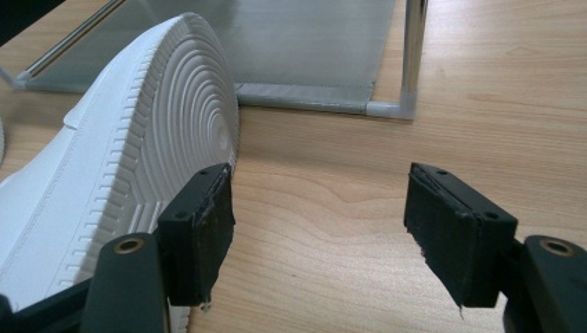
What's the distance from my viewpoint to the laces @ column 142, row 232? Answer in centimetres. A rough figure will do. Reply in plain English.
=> I don't see any laces in this image.
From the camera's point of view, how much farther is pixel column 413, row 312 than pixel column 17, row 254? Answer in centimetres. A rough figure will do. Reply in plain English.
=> My estimate is 4cm.
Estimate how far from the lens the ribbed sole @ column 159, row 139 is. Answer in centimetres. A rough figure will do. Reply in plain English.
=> I'd estimate 15cm.
